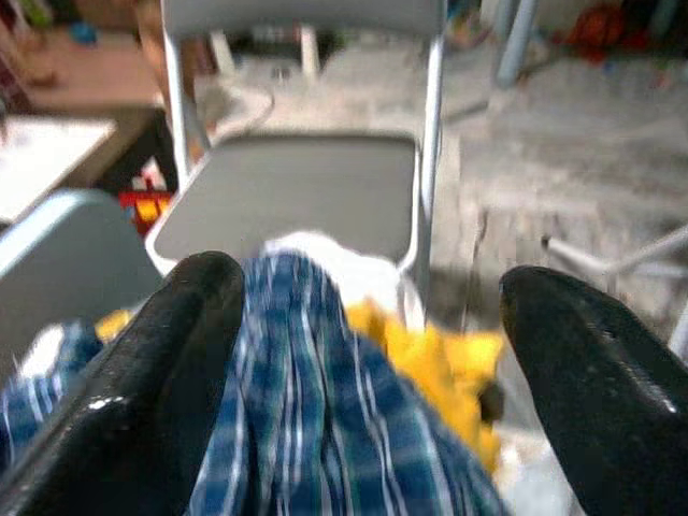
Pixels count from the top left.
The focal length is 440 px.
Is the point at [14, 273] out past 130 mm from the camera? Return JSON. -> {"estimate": true}
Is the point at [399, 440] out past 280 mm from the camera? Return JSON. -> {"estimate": false}
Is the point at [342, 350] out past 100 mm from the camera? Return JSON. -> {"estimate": true}
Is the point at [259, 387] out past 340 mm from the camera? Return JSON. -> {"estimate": false}
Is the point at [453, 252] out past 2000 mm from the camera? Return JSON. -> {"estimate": false}
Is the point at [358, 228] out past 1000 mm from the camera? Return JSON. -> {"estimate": false}
